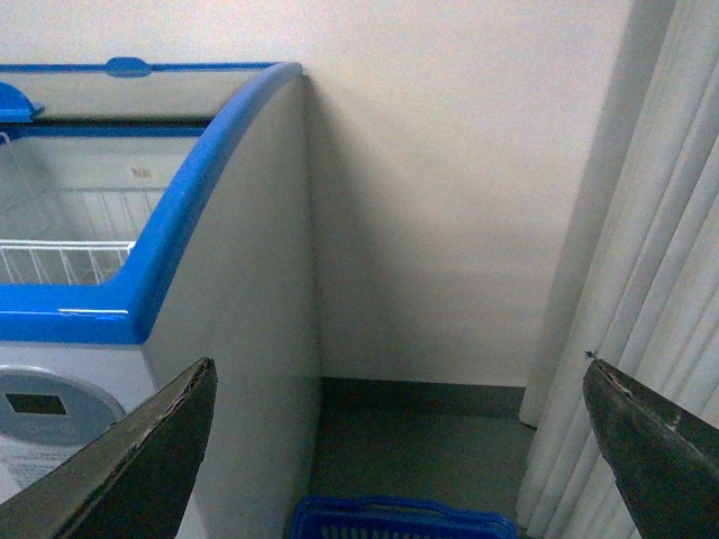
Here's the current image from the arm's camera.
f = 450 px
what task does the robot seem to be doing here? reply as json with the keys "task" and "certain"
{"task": "maybe moving toward the blue basket on the floor to pick it up", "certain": false}

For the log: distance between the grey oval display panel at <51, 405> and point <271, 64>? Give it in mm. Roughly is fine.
Best guess: 559 mm.

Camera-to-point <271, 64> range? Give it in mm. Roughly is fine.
674 mm from the camera.

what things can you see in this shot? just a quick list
blue-trimmed chest freezer, wire basket, blue plastic basket, white curtain, wall, floor, black gripper fingers

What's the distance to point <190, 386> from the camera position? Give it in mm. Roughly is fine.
The depth is 86 mm.

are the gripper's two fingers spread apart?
yes, they're wide apart on either side of the view.

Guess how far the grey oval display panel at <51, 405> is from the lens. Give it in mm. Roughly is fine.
Approximately 298 mm.

